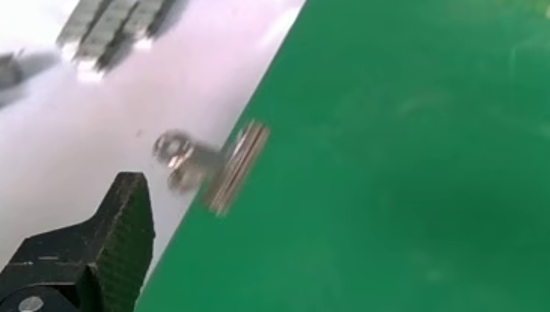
For this image, is the spot at pixel (11,210) less than 30 centimetres away from the camera?
A: Yes
B: No
Answer:
B
How long would a straight line from the spot at pixel (76,258) to the spot at pixel (8,181) be?
A: 49.9 centimetres
B: 30.6 centimetres
Answer:
A
The spot at pixel (381,237) and the spot at pixel (8,181): which one is nearer to the camera?
A: the spot at pixel (381,237)
B: the spot at pixel (8,181)
Answer:
A
How far do you reckon the spot at pixel (381,237) is from the spot at pixel (282,229)?
A: 5.7 centimetres
B: 3.7 centimetres
Answer:
A
Which is farther out, the spot at pixel (76,258) or the spot at pixel (443,39)?
A: the spot at pixel (443,39)
B: the spot at pixel (76,258)
Answer:
A
Say the depth of the spot at pixel (282,229).
A: 91.4 centimetres
B: 141.7 centimetres
C: 38.0 centimetres
D: 58.9 centimetres
Answer:
C
Based on this photo, what's the distance between the spot at pixel (383,74) and the spot at pixel (443,39)?
A: 8.9 centimetres
B: 5.9 centimetres
C: 2.6 centimetres
D: 3.9 centimetres
Answer:
B
I'd like the distance from the camera to the spot at pixel (383,74).
A: 81.2 centimetres
B: 45.9 centimetres
C: 25.9 centimetres
D: 143.8 centimetres
Answer:
B
